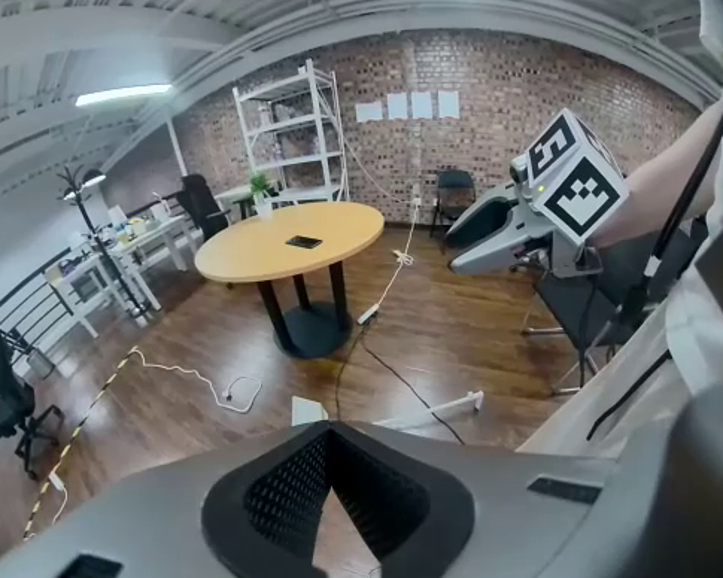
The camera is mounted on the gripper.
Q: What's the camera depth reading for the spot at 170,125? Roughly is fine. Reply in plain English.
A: It's 2.7 meters away.
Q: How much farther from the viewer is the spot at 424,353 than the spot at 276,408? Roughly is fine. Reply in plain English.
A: About 0.3 meters.
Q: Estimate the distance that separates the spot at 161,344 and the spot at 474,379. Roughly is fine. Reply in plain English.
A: Close to 2.3 meters.
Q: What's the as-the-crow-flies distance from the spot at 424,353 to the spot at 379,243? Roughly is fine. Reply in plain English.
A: Approximately 1.6 meters.
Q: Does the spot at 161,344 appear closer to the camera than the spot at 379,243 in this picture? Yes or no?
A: yes
